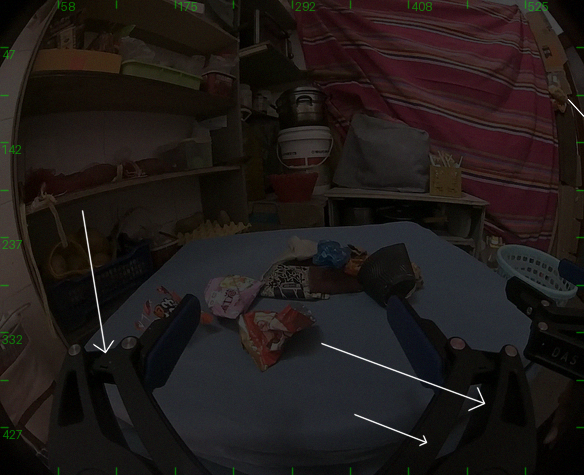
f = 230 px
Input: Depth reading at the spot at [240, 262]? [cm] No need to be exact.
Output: approximately 48cm
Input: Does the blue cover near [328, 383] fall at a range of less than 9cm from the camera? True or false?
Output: false
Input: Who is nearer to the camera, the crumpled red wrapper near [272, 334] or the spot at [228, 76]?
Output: the crumpled red wrapper near [272, 334]
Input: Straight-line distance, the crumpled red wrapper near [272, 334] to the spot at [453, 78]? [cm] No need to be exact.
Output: approximately 152cm
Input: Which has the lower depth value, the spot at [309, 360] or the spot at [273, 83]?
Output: the spot at [309, 360]
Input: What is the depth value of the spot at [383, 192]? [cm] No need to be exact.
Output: approximately 92cm
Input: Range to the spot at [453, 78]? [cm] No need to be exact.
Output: approximately 82cm
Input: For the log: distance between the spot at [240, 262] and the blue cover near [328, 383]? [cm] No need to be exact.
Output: approximately 34cm
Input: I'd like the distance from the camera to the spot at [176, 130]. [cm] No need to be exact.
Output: approximately 84cm
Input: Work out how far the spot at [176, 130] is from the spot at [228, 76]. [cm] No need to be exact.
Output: approximately 33cm
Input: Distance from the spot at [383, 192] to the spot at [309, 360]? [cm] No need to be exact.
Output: approximately 86cm
